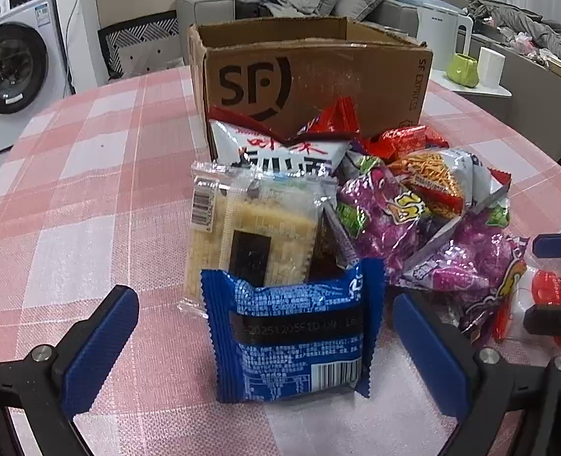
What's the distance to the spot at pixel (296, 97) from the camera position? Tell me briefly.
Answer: Approximately 265 mm.
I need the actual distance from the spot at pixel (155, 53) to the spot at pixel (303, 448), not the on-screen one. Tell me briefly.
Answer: approx 2732 mm
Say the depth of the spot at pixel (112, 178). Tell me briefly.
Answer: About 305 mm.
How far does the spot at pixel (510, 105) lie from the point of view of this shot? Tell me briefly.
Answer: The spot at pixel (510, 105) sits about 988 mm away.
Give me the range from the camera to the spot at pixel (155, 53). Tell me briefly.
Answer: Somewhere near 2108 mm.
